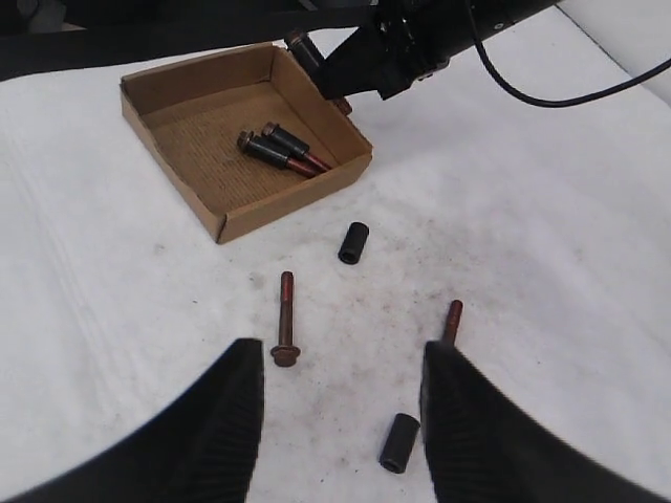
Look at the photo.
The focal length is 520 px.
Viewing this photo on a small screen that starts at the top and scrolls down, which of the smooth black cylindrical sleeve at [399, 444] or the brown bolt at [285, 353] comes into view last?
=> the smooth black cylindrical sleeve
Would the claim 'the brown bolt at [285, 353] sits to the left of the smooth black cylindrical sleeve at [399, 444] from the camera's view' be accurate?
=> yes
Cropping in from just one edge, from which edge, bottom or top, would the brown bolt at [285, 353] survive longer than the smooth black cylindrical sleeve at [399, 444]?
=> bottom
